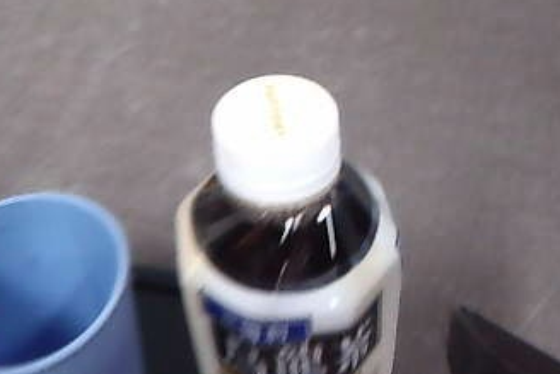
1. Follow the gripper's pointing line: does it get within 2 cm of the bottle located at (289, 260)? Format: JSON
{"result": false}
